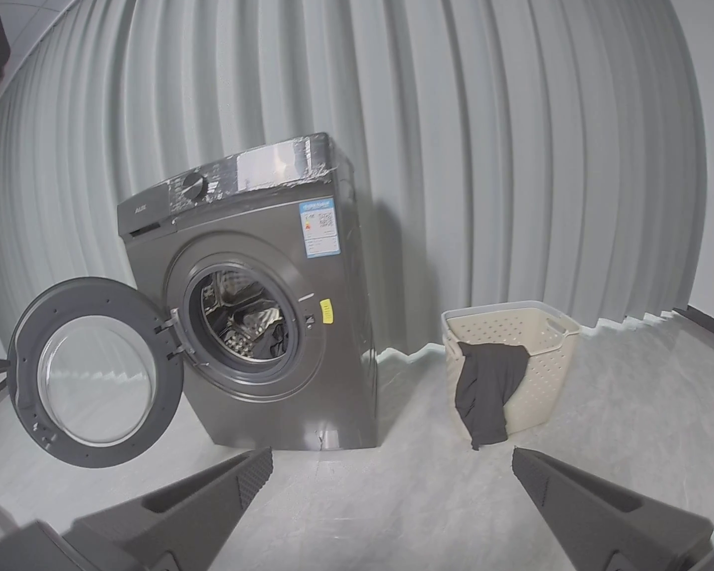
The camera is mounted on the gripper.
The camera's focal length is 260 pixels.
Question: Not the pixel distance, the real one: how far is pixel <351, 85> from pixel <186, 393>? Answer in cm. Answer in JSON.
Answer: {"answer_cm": 123.5}

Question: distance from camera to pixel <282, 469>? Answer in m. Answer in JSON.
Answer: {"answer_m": 0.667}

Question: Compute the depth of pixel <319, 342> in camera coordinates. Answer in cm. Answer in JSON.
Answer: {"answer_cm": 59.4}

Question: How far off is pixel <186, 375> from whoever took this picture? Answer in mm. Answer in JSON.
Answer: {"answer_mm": 672}

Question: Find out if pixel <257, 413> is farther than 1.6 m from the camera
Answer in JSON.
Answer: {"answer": false}

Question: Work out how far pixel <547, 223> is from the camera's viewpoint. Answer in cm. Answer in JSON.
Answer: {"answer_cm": 96.1}

